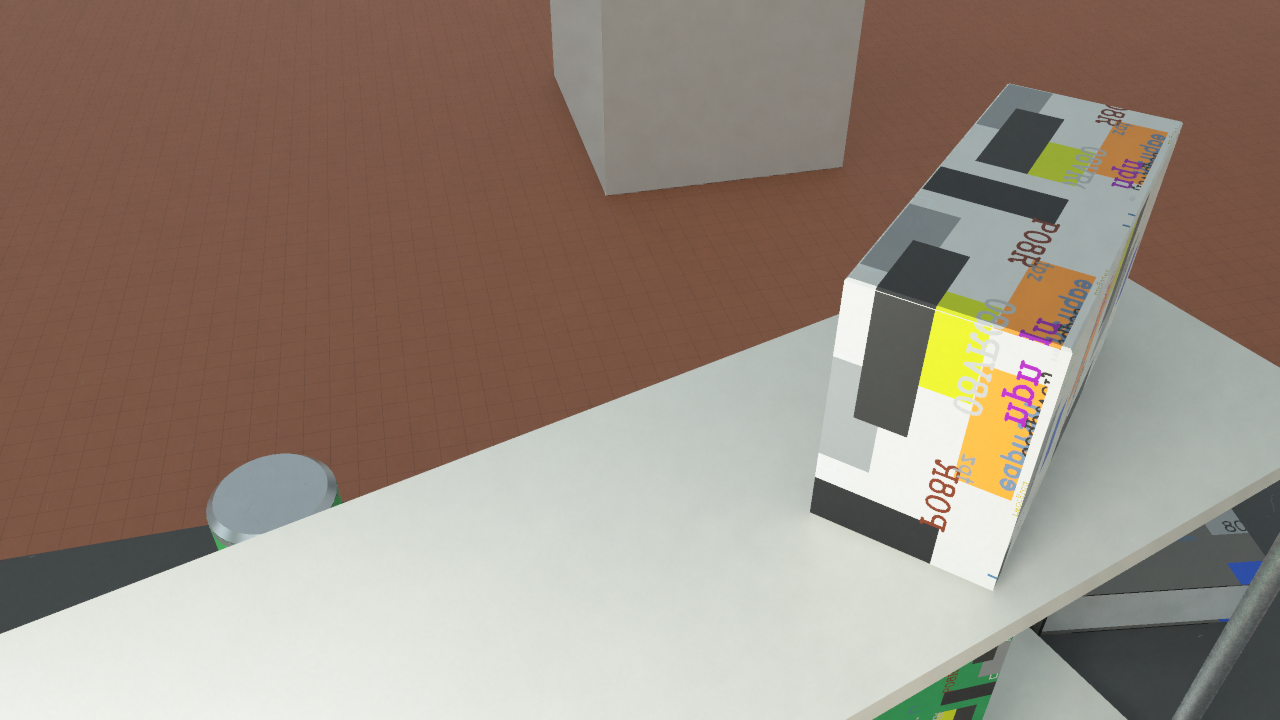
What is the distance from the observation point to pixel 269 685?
30.1cm

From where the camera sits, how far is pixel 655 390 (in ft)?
1.328

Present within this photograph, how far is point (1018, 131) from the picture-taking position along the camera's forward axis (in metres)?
0.364

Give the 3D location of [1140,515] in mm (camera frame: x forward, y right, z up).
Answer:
(353, 172, -53)

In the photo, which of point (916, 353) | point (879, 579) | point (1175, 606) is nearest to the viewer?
point (916, 353)

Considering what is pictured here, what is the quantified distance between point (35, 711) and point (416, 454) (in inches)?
58.20

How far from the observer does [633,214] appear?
7.791 feet

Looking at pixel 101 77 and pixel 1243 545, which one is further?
pixel 101 77

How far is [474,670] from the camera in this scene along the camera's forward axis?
1.001ft

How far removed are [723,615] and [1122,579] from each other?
1.249ft

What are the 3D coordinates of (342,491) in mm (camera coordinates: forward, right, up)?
(1689, -489, -216)

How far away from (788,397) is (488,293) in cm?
177.3

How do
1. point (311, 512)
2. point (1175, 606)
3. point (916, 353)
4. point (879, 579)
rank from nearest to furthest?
point (916, 353), point (879, 579), point (311, 512), point (1175, 606)

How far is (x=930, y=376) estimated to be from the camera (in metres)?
0.295

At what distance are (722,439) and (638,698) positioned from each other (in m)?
0.114

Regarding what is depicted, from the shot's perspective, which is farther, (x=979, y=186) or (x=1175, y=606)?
(x=1175, y=606)

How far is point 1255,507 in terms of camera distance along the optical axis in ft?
2.269

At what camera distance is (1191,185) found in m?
2.478

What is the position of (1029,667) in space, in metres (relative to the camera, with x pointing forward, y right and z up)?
(0.583, 0.221, -0.175)

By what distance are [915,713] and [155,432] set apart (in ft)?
5.495

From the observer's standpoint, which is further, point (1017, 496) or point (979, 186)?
point (979, 186)

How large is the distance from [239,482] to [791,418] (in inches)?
12.21

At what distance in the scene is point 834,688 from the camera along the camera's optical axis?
300 millimetres
